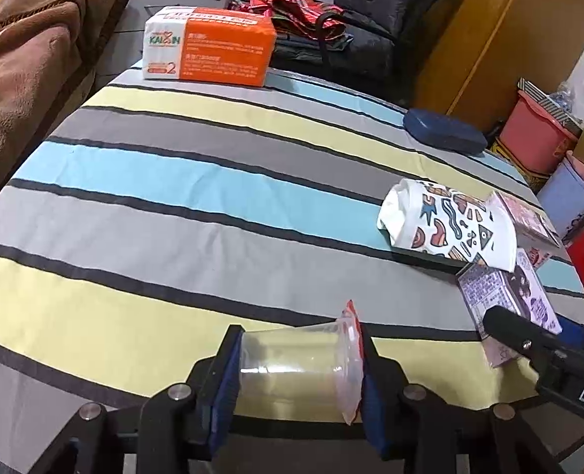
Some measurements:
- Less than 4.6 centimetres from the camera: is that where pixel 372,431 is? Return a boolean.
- false
